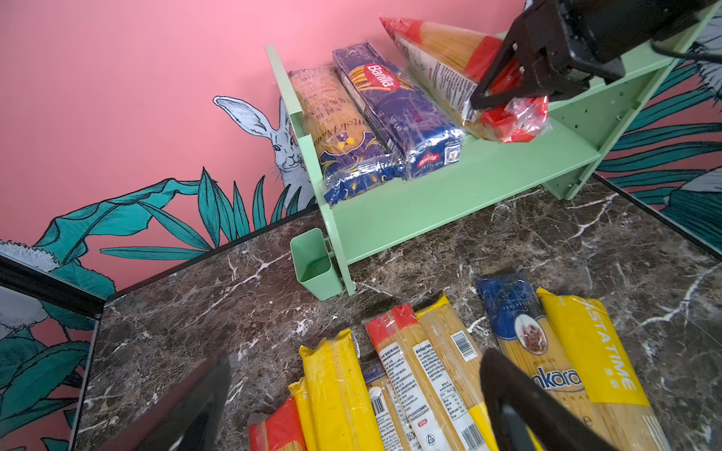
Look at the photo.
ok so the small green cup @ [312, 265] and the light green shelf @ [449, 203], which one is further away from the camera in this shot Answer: The small green cup.
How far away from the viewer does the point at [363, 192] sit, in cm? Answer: 25 cm.
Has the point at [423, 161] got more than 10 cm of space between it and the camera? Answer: Yes.
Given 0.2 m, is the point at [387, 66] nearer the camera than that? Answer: No.
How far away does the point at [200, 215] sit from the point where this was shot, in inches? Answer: 22 in.
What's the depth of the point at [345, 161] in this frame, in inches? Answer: 10 in.
